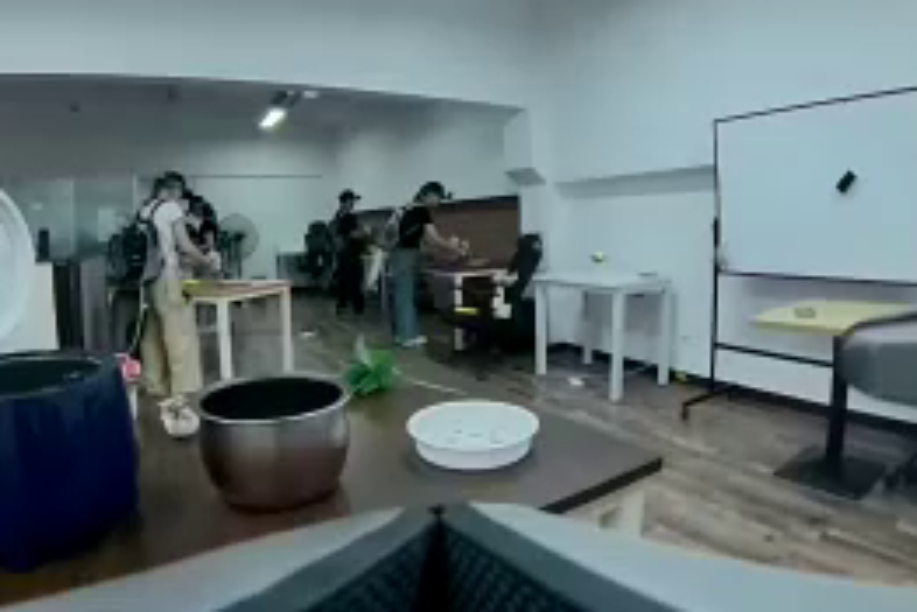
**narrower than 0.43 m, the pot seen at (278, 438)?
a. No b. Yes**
b

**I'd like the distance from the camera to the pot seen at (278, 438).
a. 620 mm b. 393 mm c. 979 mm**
a

